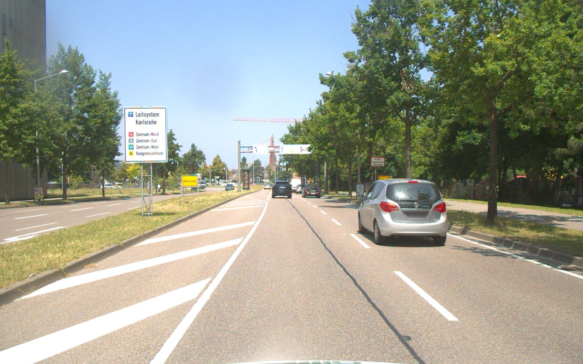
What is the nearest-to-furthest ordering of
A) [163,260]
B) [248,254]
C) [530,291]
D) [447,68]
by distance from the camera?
[530,291] → [163,260] → [248,254] → [447,68]

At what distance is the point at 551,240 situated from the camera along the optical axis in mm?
11193

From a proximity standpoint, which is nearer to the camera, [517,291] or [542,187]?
[517,291]

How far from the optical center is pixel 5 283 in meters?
6.23

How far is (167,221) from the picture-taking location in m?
15.6

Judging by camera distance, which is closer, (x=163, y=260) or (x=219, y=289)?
(x=219, y=289)

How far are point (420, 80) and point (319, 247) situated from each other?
1568 centimetres

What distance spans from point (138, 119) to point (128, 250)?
9.16m

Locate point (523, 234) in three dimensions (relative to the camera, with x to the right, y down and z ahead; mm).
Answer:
(5698, 1326, 12313)

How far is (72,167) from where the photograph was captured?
47.9 m

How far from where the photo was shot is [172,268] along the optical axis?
844cm

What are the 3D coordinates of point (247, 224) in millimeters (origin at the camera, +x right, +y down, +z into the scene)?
(-1697, 1495, 16906)

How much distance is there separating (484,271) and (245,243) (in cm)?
566

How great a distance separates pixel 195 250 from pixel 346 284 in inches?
175

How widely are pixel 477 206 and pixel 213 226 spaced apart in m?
14.1

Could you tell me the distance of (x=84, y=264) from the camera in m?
8.35

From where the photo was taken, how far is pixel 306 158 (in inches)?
2886

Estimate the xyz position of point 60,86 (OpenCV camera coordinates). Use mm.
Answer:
(-20656, -7776, 43036)

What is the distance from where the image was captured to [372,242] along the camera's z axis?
39.6ft

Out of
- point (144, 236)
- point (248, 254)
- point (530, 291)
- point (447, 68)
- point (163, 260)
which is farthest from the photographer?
point (447, 68)

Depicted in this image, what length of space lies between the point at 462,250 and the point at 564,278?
3.10m

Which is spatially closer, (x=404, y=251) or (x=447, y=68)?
(x=404, y=251)

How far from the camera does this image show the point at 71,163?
156ft
